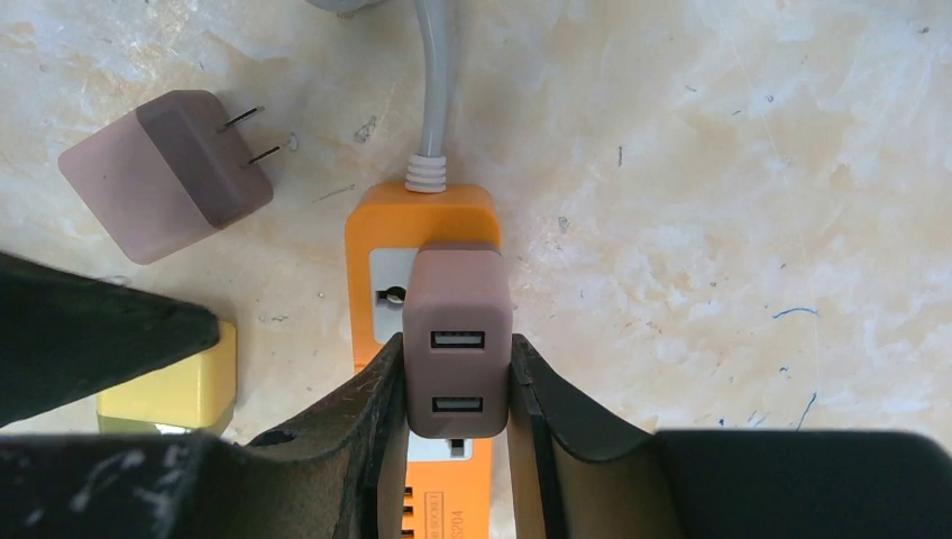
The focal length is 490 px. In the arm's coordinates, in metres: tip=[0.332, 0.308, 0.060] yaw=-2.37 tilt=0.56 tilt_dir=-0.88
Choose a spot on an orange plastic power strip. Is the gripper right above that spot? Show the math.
Orange plastic power strip: pixel (401, 219)
Where the gripper would land: (463, 339)
Gap right in the picture ≈ -0.019 m
Gap up in the picture ≈ 0.035 m
Picture right, in the arm's axes = (cos(yaw), sin(yaw)) = (cos(-2.37), sin(-2.37)) = (-0.717, -0.697)
Picture up, in the arm's axes = (-sin(yaw), cos(yaw)) = (0.697, -0.717)
Move = gap right × picture right + gap up × picture up = -0.019 × (-0.717, -0.697) + 0.035 × (0.697, -0.717) = (0.038, -0.012) m
Goal = tip + move = (0.332, 0.308) + (0.038, -0.012) = (0.370, 0.296) m
Distance to move = √(0.038² + (-0.012)²) = 0.040 m
Lined up (within 0.02 m)? 0.040 ≥ 0.02, so no
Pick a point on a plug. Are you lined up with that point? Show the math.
Plug: pixel (457, 308)
Where the gripper would land: (463, 339)
Gap right in the picture ≈ -0.002 m
Gap up in the picture ≈ 0.023 m
Picture right, in the arm's axes = (cos(yaw), sin(yaw)) = (cos(-2.37), sin(-2.37)) = (-0.717, -0.697)
Picture up, in the arm's axes = (-sin(yaw), cos(yaw)) = (0.697, -0.717)
Move = gap right × picture right + gap up × picture up = -0.002 × (-0.717, -0.697) + 0.023 × (0.697, -0.717) = (0.017, -0.015) m
Goal = tip + move = (0.332, 0.308) + (0.017, -0.015) = (0.349, 0.293) m
Distance to move = √(0.017² + (-0.015)²) = 0.023 m
Lined up (within 0.02 m)? 0.023 ≥ 0.02, so no
